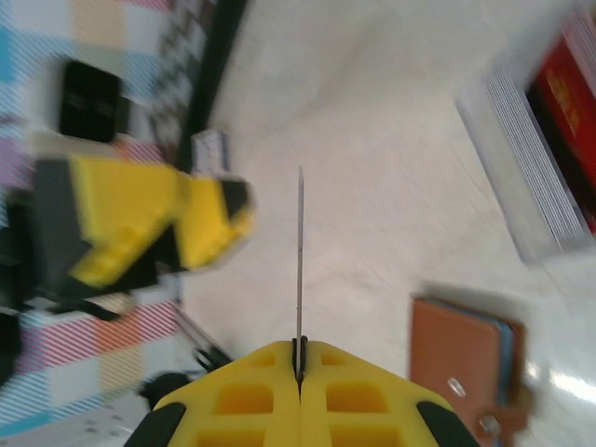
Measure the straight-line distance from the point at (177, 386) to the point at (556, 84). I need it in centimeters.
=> Just about 53.7 cm.
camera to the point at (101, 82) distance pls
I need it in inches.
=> Looks like 8.3 in.
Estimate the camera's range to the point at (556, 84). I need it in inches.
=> Its depth is about 8.1 in.
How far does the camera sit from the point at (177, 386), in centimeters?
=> 51.4 cm or so.
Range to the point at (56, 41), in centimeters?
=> Around 64.2 cm.
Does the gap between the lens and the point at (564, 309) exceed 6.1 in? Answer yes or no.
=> Yes.
